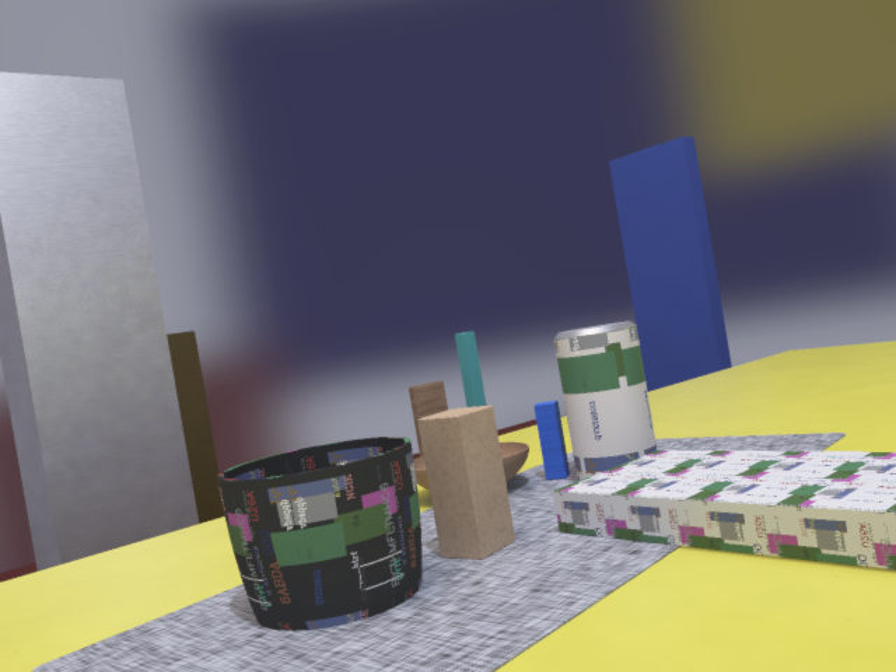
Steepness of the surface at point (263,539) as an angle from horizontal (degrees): 87
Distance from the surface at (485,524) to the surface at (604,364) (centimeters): 18.4
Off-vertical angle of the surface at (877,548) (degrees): 0
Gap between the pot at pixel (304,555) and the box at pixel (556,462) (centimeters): 21.5
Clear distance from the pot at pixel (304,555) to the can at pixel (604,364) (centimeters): 19.1
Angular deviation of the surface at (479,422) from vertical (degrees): 0
